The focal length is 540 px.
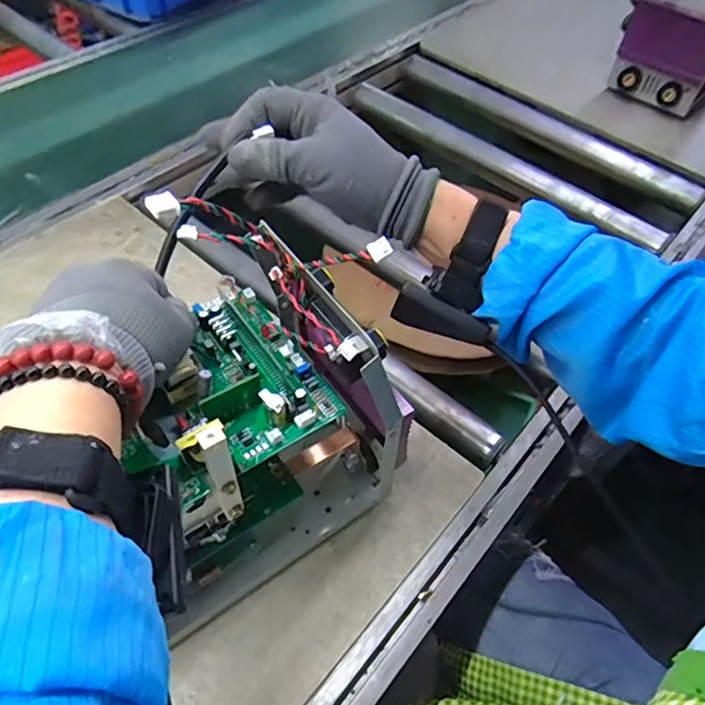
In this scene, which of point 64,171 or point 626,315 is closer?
point 626,315

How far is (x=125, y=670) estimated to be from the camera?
0.519ft

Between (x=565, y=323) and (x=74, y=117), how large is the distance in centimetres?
82.6

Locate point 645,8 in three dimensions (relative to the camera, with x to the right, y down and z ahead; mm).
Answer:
(461, -538, 843)

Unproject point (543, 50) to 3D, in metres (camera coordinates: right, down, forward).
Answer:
(0.364, -0.571, 1.023)

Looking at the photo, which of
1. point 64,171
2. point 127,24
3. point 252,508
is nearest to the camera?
point 252,508

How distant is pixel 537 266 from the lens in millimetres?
344

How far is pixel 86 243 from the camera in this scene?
675 millimetres

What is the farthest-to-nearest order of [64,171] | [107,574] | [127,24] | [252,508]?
1. [127,24]
2. [64,171]
3. [252,508]
4. [107,574]

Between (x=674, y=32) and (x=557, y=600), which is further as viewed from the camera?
(x=674, y=32)

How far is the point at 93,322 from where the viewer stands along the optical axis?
234 mm

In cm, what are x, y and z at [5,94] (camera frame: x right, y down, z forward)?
(-52.2, -38.9, 85.3)

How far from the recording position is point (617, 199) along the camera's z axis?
92.6cm

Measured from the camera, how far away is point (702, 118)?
0.890 metres

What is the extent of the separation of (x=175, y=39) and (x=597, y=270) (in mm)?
1016

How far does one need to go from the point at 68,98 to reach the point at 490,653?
97.7cm

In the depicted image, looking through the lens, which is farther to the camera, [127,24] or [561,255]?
[127,24]

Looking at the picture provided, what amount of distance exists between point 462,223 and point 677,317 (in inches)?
5.87

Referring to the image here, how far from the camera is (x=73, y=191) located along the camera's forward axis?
753mm

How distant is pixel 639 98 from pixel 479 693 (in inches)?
37.94

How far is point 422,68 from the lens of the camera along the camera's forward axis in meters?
1.033

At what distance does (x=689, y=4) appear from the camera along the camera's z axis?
2.649ft

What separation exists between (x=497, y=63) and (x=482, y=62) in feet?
0.115
